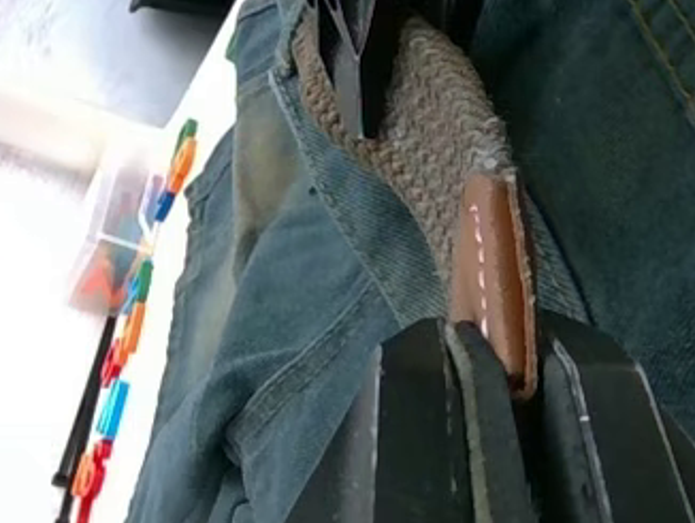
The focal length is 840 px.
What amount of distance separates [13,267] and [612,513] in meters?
0.786

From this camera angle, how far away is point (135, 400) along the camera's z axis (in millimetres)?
603

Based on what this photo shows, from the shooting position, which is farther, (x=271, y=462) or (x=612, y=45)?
(x=271, y=462)

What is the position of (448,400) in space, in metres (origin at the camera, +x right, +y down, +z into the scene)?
(0.009, 0.012, 0.073)

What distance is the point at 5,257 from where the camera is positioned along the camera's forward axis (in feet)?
2.569

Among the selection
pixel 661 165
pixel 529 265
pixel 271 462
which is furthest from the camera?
pixel 271 462

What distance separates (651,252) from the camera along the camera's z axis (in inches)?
5.26

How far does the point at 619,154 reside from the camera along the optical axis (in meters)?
0.151

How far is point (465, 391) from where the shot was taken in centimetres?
7.5

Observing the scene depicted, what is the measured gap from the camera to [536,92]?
183 millimetres

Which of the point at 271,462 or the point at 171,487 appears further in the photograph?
the point at 171,487

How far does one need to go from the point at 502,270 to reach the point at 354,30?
77 millimetres

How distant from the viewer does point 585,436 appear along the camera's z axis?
6.7 cm

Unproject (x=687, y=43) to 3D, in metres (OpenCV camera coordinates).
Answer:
(0.059, -0.038, 0.141)

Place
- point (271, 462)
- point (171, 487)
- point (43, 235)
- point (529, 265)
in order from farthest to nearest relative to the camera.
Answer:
point (43, 235) > point (171, 487) > point (271, 462) > point (529, 265)

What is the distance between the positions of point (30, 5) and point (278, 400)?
0.755 meters

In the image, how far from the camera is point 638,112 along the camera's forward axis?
14.9 cm

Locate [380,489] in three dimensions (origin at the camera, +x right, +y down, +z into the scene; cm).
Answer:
(0.2, 1.7, 6.4)

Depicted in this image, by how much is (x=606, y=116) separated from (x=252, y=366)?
0.562ft

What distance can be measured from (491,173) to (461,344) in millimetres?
37

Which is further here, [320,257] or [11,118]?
[11,118]

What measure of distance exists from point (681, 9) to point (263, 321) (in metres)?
0.193

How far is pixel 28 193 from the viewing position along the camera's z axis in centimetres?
82.3
